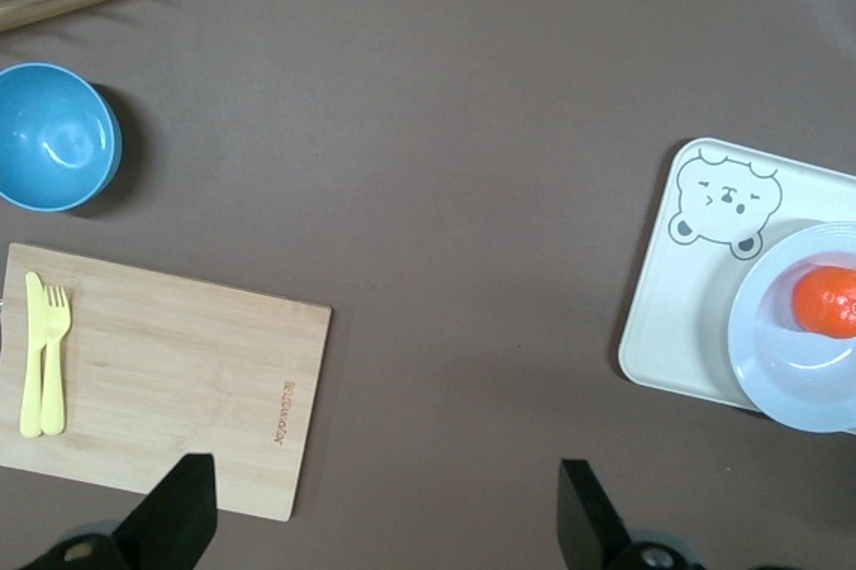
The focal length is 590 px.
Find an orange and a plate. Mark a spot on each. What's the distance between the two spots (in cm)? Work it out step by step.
Orange: at (838, 300), depth ≈ 56.4 cm
Plate: at (825, 391), depth ≈ 63.4 cm
Offset across the image ≈ 11.0 cm
Depth offset = 63.4 - 56.4 = 7.0 cm
Straight-line distance = sqrt(offset across the image^2 + depth offset^2) = sqrt(11.0^2 + 7.0^2) = 13.0 cm
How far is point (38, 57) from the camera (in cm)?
57.8
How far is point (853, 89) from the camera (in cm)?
60.1
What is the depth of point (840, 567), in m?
0.659
